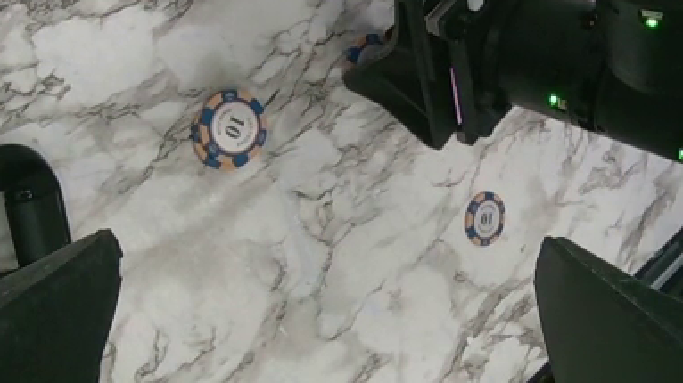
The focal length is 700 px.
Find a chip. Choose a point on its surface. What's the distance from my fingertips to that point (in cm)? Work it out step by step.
Where the fingertips would meet: pixel (326, 255), depth: about 14.9 cm
Chip: pixel (230, 132), depth: about 37.3 cm
Forward = object depth - fingertip depth = 37.3 - 14.9 = 22.4 cm
Right of the fingertips: about -6.0 cm
Down from the fingertips: about -3.7 cm
Straight-line distance = sqrt(forward^2 + right^2 + down^2) = sqrt(22.4^2 + (-6.0)^2 + (-3.7)^2) = 23.5 cm
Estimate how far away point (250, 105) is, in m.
0.379
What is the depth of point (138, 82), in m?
0.346
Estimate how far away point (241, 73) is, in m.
0.380
